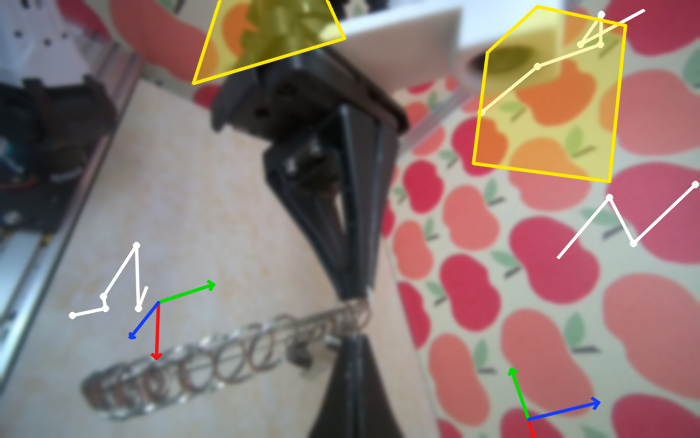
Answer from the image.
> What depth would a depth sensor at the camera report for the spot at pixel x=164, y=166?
45.1 cm.
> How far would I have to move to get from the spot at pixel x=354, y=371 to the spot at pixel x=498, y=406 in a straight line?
70.0 cm.
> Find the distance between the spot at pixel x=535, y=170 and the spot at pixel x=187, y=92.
90.0 cm.
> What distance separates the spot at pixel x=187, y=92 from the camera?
61.9 cm.
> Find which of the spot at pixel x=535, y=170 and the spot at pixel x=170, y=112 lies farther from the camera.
The spot at pixel x=535, y=170.
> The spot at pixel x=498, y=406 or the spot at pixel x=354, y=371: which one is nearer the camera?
The spot at pixel x=354, y=371.
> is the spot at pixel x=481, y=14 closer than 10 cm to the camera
Yes.
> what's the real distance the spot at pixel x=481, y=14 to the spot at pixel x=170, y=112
62.9 cm.
